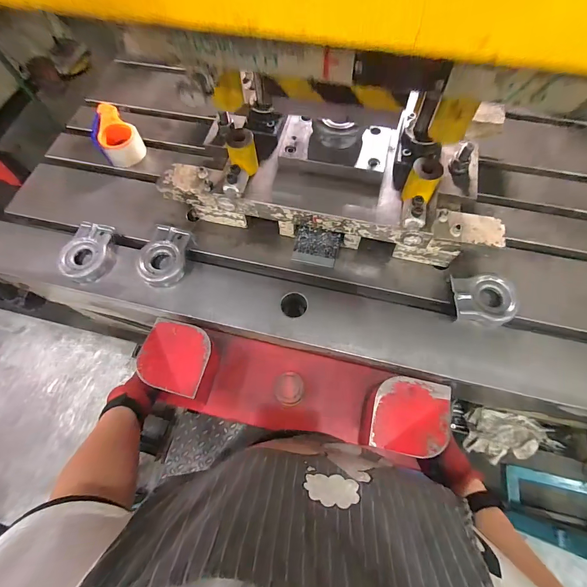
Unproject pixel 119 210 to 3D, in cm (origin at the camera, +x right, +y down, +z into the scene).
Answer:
(-39.3, -18.8, 73.8)

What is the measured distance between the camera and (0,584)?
0.674 feet

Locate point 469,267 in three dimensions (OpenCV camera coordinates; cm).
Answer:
(36.5, -5.3, 67.5)

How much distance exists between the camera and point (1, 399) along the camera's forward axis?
962mm

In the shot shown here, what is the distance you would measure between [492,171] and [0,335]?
143.6 cm

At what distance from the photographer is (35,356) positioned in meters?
0.993

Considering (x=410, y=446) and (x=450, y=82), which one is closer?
(x=450, y=82)

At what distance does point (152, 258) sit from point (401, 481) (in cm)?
57.7

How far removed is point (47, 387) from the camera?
3.121 ft

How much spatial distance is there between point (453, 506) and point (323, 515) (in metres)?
0.109

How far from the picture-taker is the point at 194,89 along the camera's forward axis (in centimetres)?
39.7

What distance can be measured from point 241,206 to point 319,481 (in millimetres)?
505

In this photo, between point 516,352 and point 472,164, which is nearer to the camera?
point 516,352

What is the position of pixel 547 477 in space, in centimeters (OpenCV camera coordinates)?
(67.2, 48.7, 86.3)

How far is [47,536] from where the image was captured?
0.812 ft

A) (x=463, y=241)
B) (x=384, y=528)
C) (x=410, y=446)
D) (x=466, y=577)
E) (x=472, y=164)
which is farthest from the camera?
(x=472, y=164)

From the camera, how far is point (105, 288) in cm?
68.1

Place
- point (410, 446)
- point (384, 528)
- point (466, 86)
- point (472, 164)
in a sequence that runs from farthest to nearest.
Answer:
point (472, 164) > point (410, 446) > point (466, 86) > point (384, 528)

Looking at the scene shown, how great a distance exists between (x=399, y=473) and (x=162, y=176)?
65.0 cm

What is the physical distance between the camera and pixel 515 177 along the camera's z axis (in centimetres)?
72.3

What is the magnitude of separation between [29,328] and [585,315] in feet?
4.826

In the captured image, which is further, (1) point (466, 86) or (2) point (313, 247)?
(2) point (313, 247)

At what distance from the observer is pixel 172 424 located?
141.6cm
